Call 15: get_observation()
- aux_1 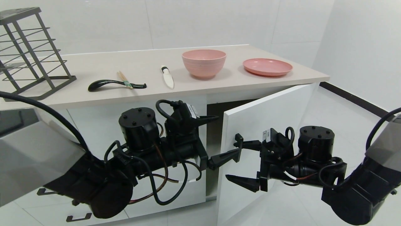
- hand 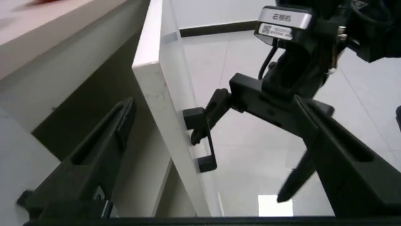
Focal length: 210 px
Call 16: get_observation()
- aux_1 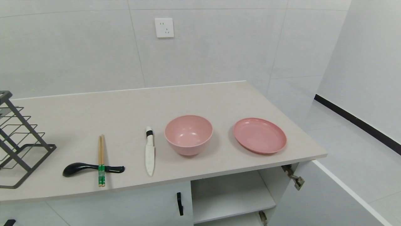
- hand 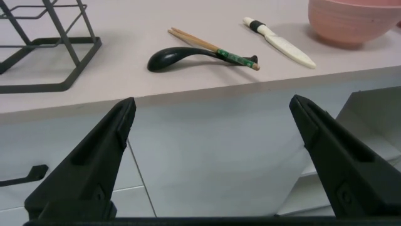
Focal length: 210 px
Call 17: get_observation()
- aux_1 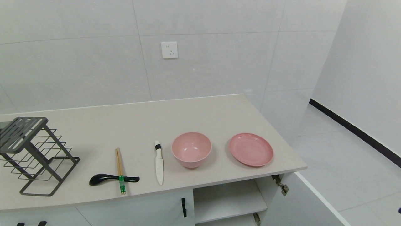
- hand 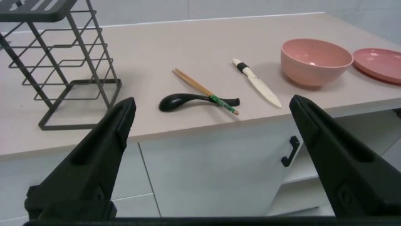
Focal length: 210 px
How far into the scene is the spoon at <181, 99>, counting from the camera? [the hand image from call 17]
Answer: About 0.405 m
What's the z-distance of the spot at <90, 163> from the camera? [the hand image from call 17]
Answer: About 0.081 m
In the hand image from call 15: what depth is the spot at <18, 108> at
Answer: About 0.170 m
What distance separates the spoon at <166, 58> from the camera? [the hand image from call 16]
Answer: About 0.293 m
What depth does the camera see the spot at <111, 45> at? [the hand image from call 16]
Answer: About 0.373 m
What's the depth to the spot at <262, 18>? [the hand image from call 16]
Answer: About 0.485 m
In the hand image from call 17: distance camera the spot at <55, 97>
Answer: About 0.448 m
